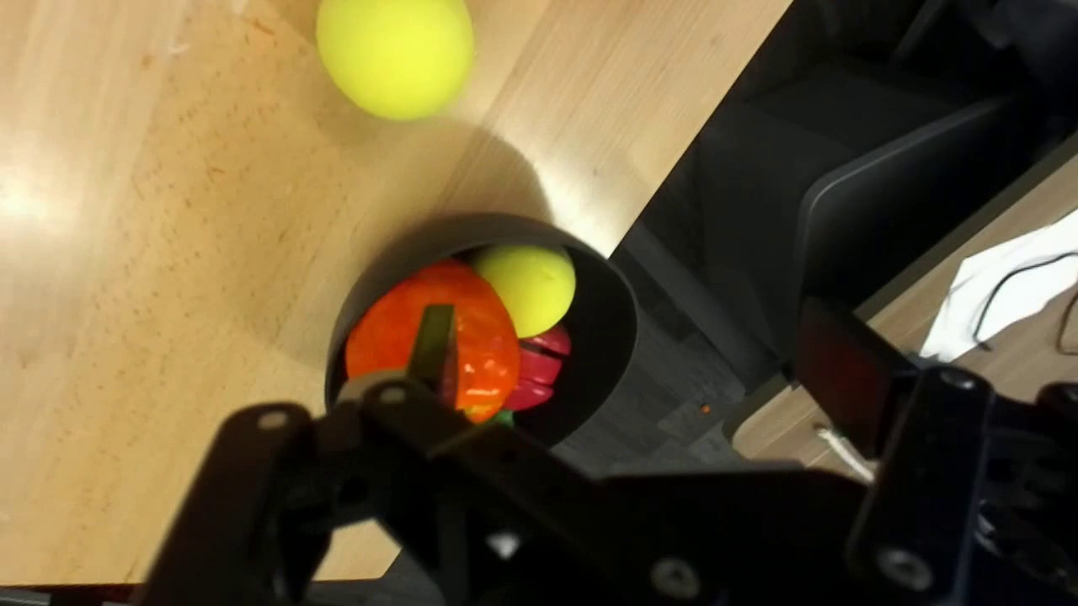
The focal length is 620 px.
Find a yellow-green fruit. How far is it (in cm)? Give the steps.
Position in the image: (394, 43)
Endpoints: (322, 60), (472, 60)
Apparent size = 472 − 322 = 150 px
True size ≈ 5.5 cm
Distance = focal length × true size / apparent size = 620 × 5.5 / 150 = 22.7 cm
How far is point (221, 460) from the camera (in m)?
0.09
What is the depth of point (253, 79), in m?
0.26
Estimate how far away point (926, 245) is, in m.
1.26
